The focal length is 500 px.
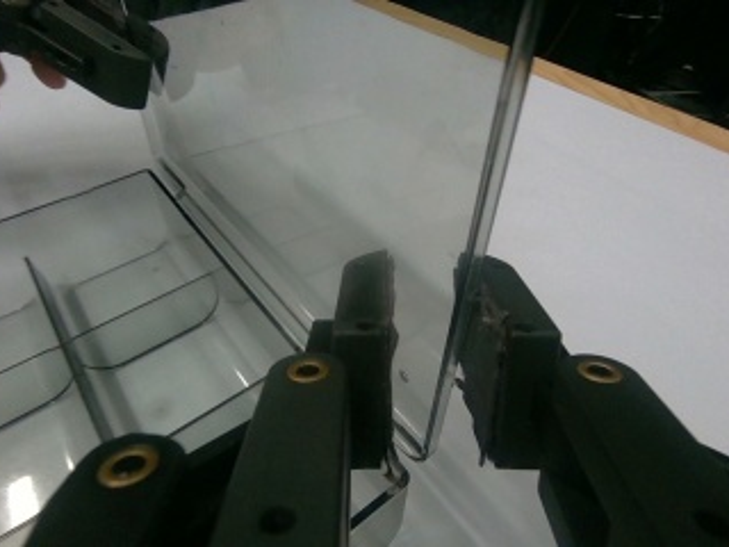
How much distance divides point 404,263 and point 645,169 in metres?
0.273

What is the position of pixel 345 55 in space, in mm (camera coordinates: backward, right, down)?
(-90, -3, -40)

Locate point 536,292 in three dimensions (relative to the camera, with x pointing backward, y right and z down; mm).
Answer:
(-229, 80, 9)

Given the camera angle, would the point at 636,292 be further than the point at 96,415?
Yes

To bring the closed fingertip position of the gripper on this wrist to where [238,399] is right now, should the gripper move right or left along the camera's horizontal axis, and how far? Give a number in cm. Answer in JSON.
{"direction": "left", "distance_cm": 5.7}

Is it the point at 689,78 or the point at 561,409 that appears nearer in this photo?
the point at 561,409

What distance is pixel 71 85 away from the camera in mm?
398

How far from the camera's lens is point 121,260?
0.811 ft

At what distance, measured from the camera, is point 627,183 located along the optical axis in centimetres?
29.2

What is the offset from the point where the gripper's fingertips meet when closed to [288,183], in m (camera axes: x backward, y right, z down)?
(-0.030, -0.033, -0.032)

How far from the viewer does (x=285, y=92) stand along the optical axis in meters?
0.118

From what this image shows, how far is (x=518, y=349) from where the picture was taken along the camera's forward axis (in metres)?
0.074

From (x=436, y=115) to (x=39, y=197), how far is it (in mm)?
294

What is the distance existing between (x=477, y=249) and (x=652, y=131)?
330mm

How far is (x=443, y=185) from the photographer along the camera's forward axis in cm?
7.9

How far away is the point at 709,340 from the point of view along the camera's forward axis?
208 millimetres

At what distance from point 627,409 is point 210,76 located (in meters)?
0.159

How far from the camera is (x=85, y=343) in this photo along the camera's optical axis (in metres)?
0.210

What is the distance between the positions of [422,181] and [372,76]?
0.067 feet

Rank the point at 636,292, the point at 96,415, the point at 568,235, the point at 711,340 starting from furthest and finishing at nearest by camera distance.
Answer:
the point at 568,235 → the point at 636,292 → the point at 711,340 → the point at 96,415

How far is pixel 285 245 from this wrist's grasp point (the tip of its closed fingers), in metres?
0.065

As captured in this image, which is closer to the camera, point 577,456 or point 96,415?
point 577,456

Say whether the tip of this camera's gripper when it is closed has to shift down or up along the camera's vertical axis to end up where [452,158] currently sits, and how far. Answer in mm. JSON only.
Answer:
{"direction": "up", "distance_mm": 24}

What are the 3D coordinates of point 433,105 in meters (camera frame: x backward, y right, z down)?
(-0.074, 0.010, -0.025)

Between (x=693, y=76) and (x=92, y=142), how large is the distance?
1.624 m

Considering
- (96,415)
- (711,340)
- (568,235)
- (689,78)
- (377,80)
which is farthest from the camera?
(689,78)

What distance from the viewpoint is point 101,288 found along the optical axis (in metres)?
0.234
